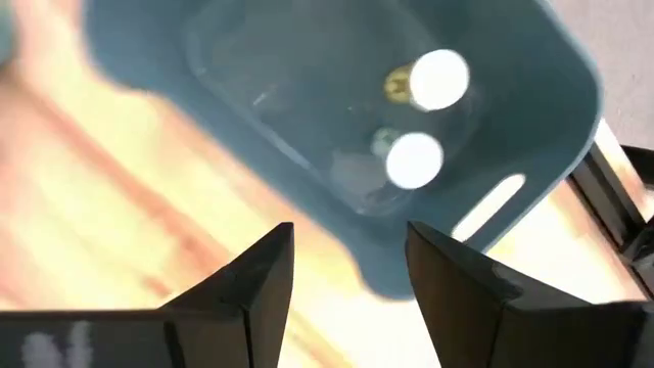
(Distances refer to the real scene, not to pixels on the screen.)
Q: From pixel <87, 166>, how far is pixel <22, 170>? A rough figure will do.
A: 4 cm.
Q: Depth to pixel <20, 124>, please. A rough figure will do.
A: 21 cm.
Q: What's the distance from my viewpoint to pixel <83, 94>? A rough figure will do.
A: 21 cm.
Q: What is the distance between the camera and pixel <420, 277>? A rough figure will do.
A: 10 cm.
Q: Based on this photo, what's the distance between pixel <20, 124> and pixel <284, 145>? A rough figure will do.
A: 17 cm.
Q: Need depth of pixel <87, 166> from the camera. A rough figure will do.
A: 22 cm.
